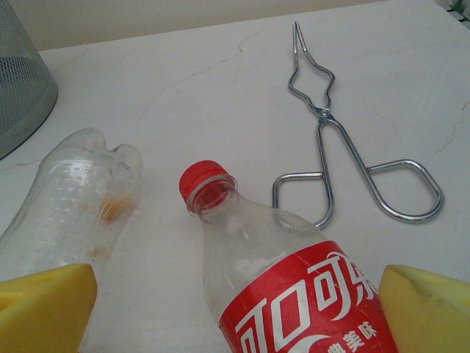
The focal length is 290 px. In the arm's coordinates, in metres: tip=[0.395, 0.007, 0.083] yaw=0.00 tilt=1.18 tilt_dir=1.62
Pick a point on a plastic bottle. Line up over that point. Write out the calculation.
Plastic bottle: pixel (246, 243)
Going straight down, the gripper lands at: (242, 294)
Gap right in the picture ≈ 0.002 m
Gap up in the picture ≈ 0.023 m
Picture right, in the arm's axes = (cos(yaw), sin(yaw)) = (cos(0.00), sin(0.00)) = (1.000, 0.000)
Picture up, in the arm's axes = (-sin(yaw), cos(yaw)) = (0.000, 1.000)
Move = gap right × picture right + gap up × picture up = 0.002 × (1.000, 0.000) + 0.023 × (0.000, 1.000) = (0.002, 0.023) m
New position = tip + move = (0.395, 0.007) + (0.002, 0.023) = (0.397, 0.030) m
Distance to move = √(0.002² + 0.023²) = 0.023 m
Lined up to begin with (within 0.02 m)? 0.023 ≥ 0.02, so no
